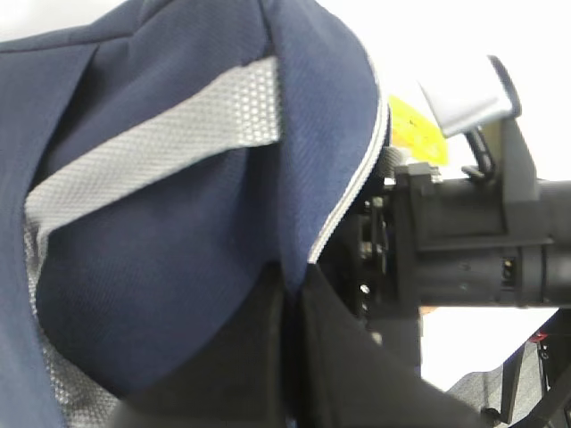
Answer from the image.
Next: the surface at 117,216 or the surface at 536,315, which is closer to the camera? The surface at 117,216
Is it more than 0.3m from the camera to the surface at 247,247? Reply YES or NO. NO
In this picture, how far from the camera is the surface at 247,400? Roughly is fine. Approximately 0.06m
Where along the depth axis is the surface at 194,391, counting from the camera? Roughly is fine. Approximately 0.06m
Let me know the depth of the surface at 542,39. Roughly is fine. Approximately 0.58m
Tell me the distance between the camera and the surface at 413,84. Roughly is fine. Approximately 0.46m
